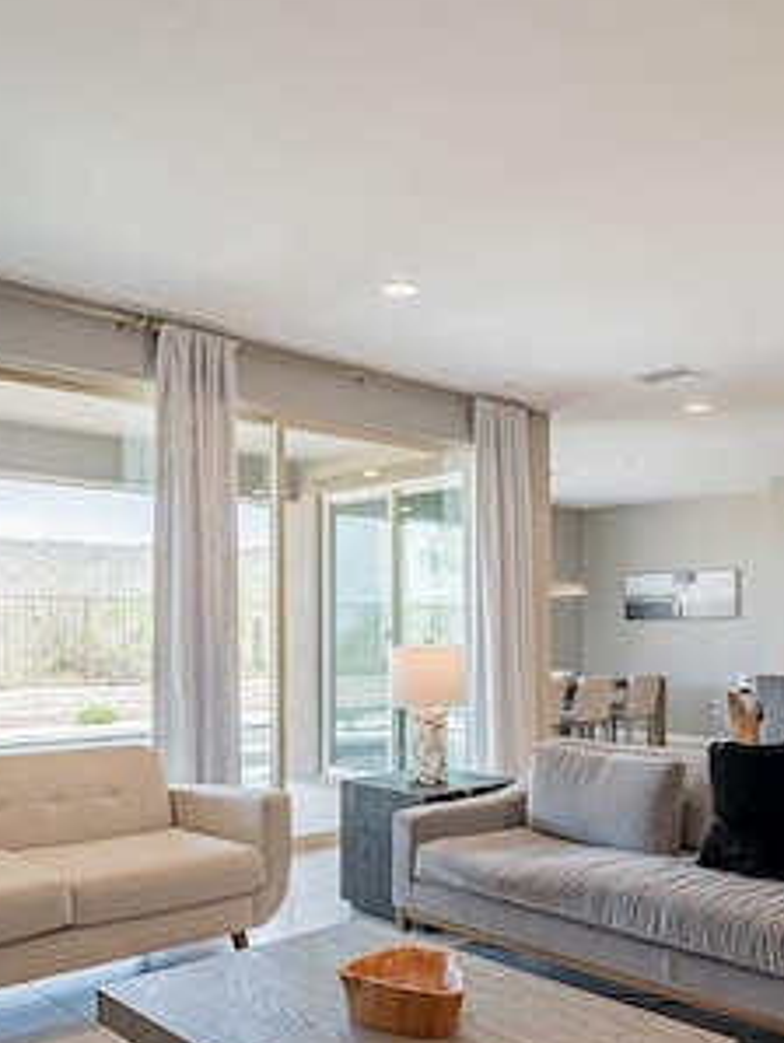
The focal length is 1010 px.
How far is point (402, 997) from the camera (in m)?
2.162
